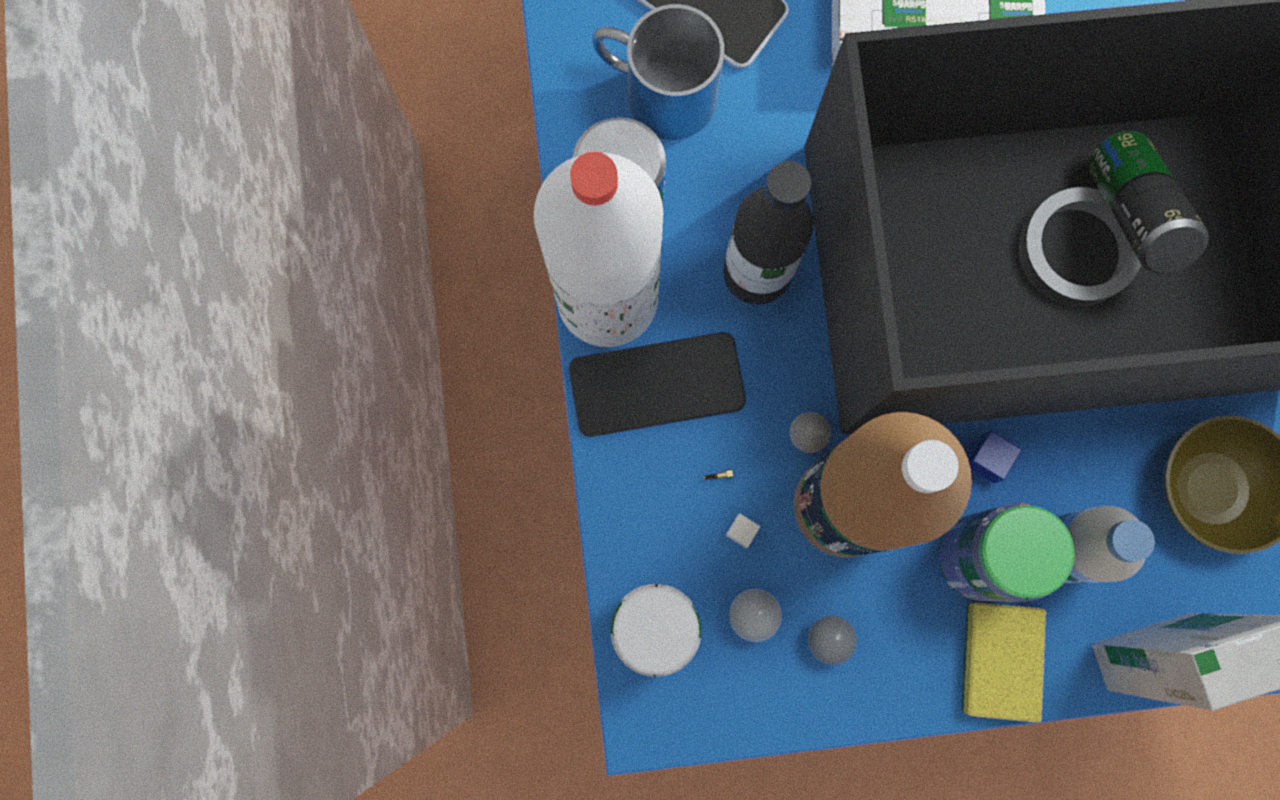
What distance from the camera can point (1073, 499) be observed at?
102.8cm

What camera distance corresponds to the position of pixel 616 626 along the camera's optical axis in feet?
2.940

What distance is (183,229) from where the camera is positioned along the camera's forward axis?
2.743ft

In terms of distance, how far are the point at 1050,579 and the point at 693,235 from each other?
41.5cm

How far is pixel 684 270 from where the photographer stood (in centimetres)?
106.1

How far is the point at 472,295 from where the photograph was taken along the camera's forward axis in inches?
79.31

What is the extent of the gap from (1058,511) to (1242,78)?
1.278ft

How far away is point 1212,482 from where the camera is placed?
1.026 metres

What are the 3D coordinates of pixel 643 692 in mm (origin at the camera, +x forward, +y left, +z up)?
(1002, -3, -242)

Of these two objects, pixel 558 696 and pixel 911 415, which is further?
pixel 558 696

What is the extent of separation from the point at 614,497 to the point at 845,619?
21.6cm

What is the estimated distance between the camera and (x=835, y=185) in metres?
0.952

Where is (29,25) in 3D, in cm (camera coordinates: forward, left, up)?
(65.2, 32.9, 20.2)

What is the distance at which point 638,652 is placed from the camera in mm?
893

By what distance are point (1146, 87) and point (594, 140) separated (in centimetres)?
46.0

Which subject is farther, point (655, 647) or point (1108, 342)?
point (1108, 342)

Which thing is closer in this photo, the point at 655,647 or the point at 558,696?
the point at 655,647
